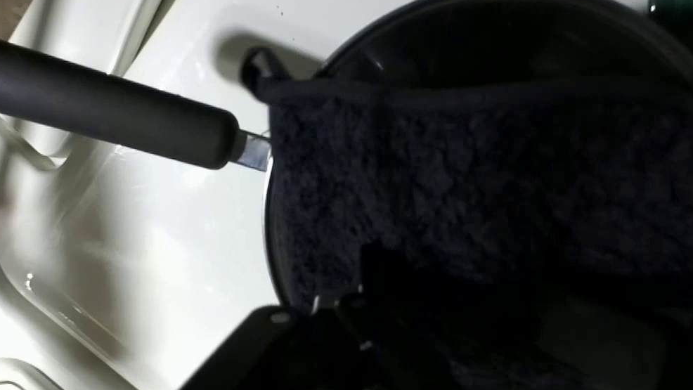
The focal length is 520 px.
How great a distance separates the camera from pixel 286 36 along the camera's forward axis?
327 mm

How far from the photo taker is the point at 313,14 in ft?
1.056

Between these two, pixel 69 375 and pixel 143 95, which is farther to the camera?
pixel 69 375

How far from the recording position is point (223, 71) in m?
0.340

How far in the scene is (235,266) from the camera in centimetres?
35.8

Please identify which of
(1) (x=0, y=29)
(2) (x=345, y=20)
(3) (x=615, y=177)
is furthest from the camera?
(1) (x=0, y=29)

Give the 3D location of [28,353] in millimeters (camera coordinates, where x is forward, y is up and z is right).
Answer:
(393, -120, -239)

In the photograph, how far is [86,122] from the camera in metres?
0.217

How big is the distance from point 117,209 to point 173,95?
6.79 inches

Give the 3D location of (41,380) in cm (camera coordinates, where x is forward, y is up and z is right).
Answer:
(39.0, -13.9, -22.8)

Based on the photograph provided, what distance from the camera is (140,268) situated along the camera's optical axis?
37.0cm

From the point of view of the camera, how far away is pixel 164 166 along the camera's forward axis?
1.155 feet

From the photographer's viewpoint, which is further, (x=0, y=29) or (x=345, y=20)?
(x=0, y=29)

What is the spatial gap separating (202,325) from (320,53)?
20.8 centimetres

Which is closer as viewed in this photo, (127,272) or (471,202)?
(471,202)

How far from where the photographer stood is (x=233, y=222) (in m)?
0.352

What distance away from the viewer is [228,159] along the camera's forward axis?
0.232 meters

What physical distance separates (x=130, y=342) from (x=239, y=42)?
0.757 feet

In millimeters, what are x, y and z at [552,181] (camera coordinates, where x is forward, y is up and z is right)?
(154, 4, 62)

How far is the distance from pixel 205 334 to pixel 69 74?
218 millimetres

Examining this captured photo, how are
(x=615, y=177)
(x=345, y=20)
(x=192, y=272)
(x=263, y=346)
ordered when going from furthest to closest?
(x=192, y=272) > (x=345, y=20) > (x=615, y=177) > (x=263, y=346)

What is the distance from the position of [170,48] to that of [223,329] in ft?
0.640

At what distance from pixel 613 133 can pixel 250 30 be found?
0.791ft
